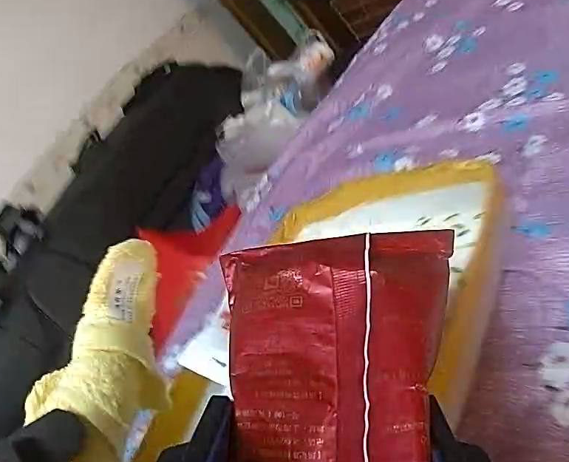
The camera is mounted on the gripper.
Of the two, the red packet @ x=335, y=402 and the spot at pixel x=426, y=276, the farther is the spot at pixel x=426, y=276.
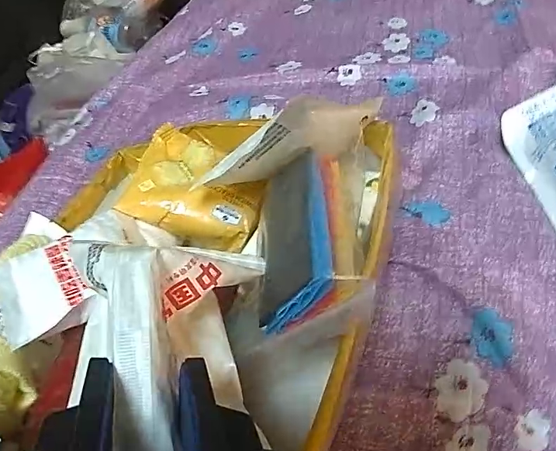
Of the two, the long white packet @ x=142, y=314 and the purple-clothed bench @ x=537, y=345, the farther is the purple-clothed bench.
